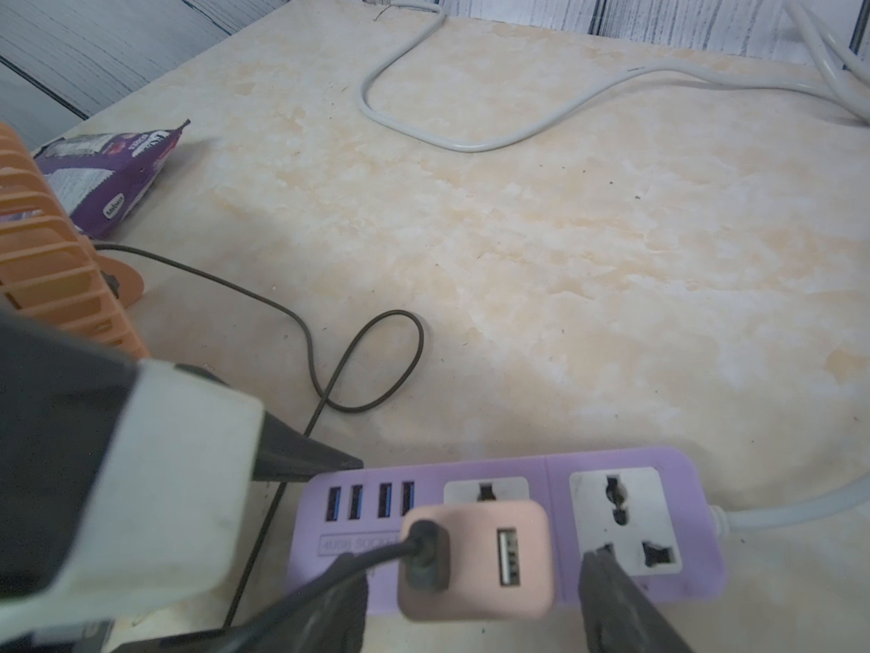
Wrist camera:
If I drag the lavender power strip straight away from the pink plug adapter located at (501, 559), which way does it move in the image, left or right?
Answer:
left
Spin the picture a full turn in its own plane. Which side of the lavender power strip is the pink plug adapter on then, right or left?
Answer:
right
